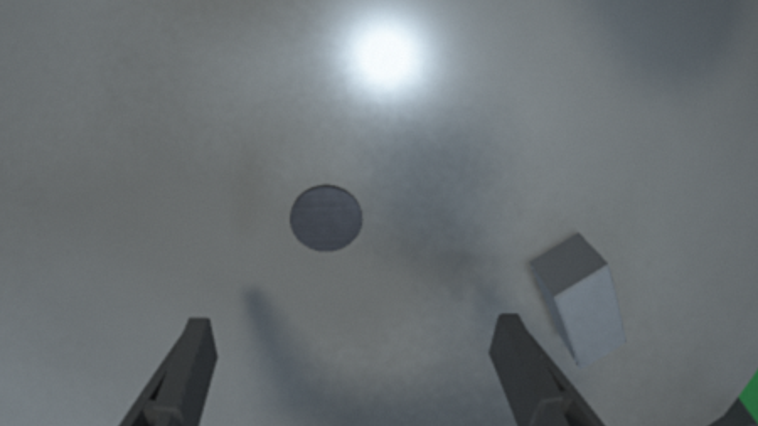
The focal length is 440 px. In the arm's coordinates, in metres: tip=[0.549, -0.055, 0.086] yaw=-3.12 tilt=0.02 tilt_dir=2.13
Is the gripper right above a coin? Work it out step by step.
Coin: pixel (325, 218)
Where the gripper would land: (349, 268)
Gap right in the picture ≈ -0.007 m
Gap up in the picture ≈ 0.018 m
Picture right, in the arm's axes = (cos(yaw), sin(yaw)) = (cos(-3.12), sin(-3.12)) = (-1.000, -0.022)
Picture up, in the arm's axes = (-sin(yaw), cos(yaw)) = (0.022, -1.000)
Move = gap right · picture right + gap up · picture up = -0.007 · (-1.000, -0.022) + 0.018 · (0.022, -1.000) = (0.007, -0.018) m
Goal = tip + move = (0.549, -0.055) + (0.007, -0.018) = (0.556, -0.073) m
Distance to move = √(0.007² + (-0.018)²) = 0.019 m
Lined up (within 0.02 m)? 0.019 < 0.02, so yes
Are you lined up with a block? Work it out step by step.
Block: pixel (580, 298)
Where the gripper would land: (349, 268)
Gap right in the picture ≈ 0.071 m
Gap up in the picture ≈ 0.000 m
Picture right, in the arm's axes = (cos(yaw), sin(yaw)) = (cos(-3.12), sin(-3.12)) = (-1.000, -0.022)
Picture up, in the arm's axes = (-sin(yaw), cos(yaw)) = (0.022, -1.000)
Move = gap right · picture right + gap up · picture up = 0.071 · (-1.000, -0.022) + 0.000 · (0.022, -1.000) = (-0.071, -0.002) m
Goal = tip + move = (0.549, -0.055) + (-0.071, -0.002) = (0.478, -0.057) m
Distance to move = √((-0.071)² + (-0.002)²) = 0.071 m
Lined up (within 0.02 m)? 0.071 ≥ 0.02, so no
